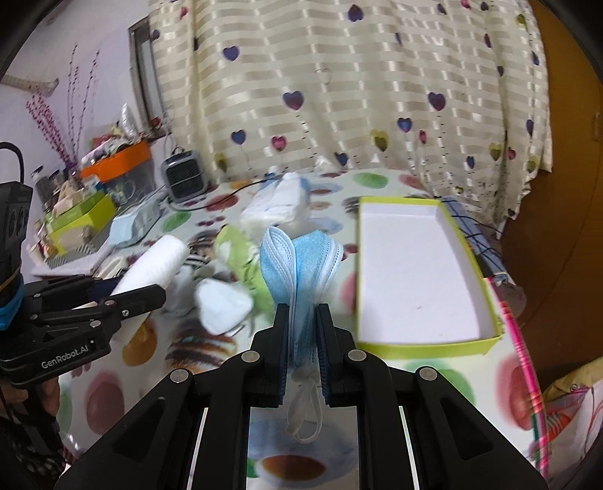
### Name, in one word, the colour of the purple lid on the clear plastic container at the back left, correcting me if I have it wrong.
Orange

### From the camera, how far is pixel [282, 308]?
Depth: 0.109 metres.

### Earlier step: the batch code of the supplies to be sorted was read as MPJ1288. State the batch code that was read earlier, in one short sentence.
The batch code was MPJ1288.

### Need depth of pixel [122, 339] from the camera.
The camera is 0.130 metres from pixel [122, 339].

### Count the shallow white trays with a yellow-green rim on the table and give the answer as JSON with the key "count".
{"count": 1}

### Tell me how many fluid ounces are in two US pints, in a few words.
32 US fluid ounces

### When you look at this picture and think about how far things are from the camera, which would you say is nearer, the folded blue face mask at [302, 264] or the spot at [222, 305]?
The folded blue face mask is closer to the camera.

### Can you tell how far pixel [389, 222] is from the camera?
About 0.373 metres from the camera.

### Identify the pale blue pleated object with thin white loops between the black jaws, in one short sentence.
It is a disposable face mask.

